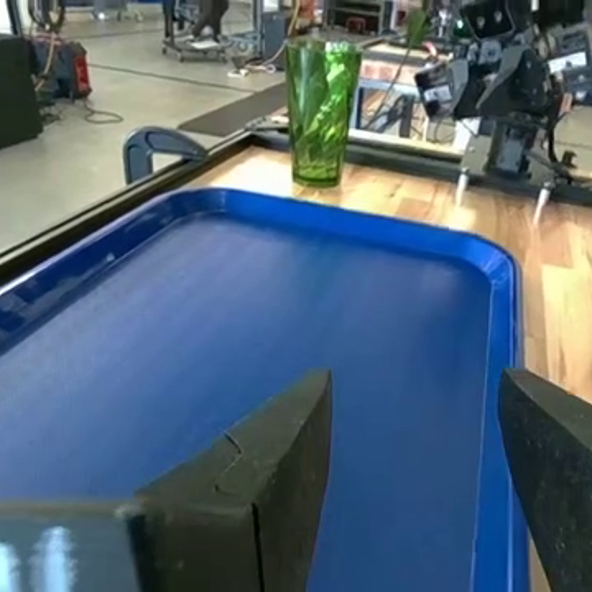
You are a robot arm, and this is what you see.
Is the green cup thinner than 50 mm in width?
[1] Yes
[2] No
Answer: 2
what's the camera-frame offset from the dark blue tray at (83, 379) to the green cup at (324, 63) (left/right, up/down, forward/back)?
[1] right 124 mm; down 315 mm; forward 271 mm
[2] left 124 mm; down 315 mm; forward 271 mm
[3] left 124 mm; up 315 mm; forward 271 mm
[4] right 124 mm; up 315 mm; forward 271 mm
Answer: 4
